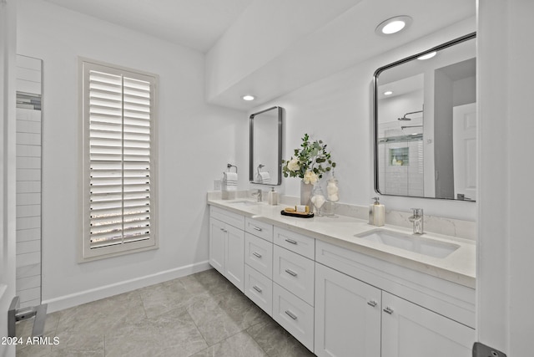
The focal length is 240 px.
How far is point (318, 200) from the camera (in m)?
2.031
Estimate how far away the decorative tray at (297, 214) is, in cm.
195.4
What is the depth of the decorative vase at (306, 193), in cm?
217.2
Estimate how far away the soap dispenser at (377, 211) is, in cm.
166.7
